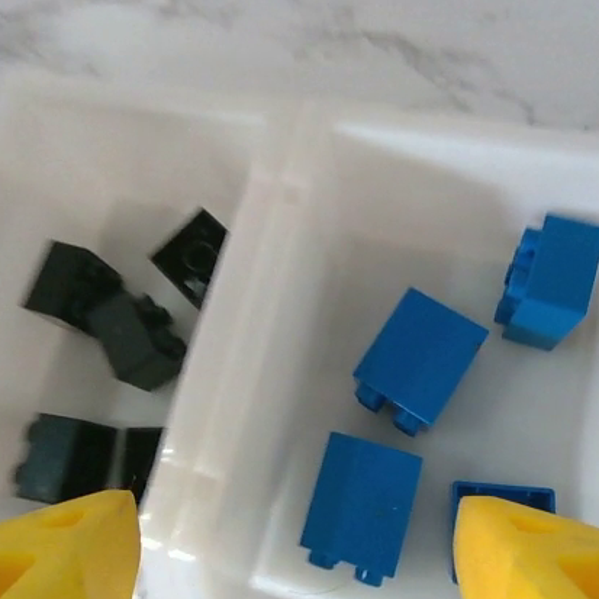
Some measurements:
Quick one: is the blue brick at (550,277) right or left of the gripper in the frame?
Right
in this photo, which way does the blue lego at (367,480) have to slide to end up at the blue brick at (550,277): right or left?
Right
In the image, does the blue lego at (367,480) appear up or down from the blue brick at (550,277)?
Down
